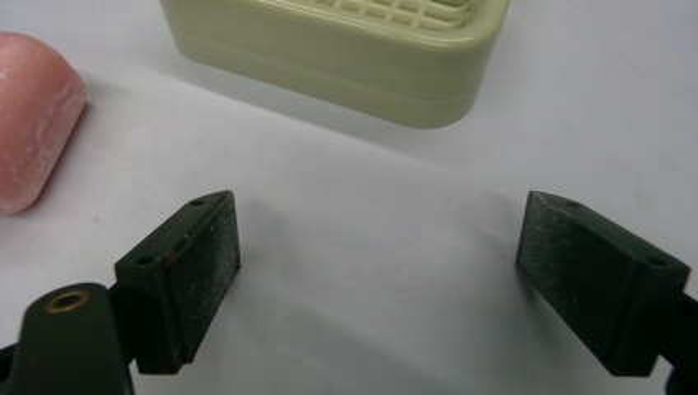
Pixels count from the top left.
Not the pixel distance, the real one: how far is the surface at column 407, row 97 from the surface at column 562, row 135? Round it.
6 centimeters.
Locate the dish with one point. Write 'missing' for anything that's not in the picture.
column 346, row 50
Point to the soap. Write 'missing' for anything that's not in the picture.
column 28, row 116
